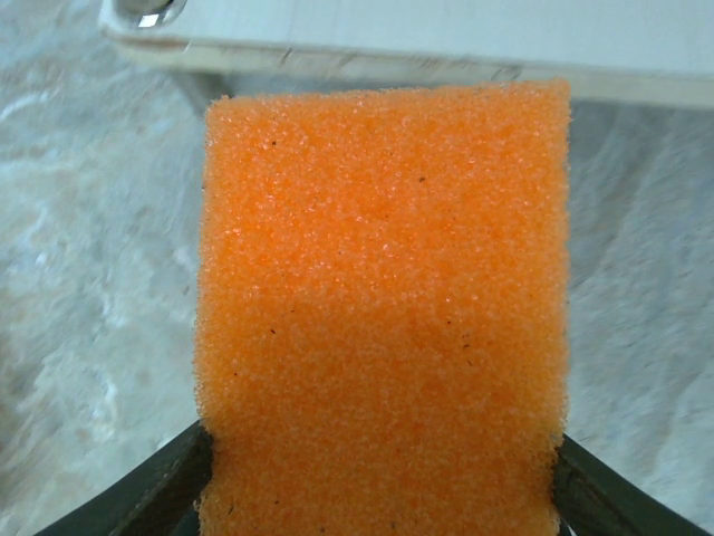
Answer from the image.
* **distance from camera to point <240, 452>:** 0.076 meters.
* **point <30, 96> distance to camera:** 0.249 meters.
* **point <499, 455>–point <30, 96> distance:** 0.307 meters.
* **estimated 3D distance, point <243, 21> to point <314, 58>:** 0.032 meters.
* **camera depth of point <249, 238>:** 0.081 meters.
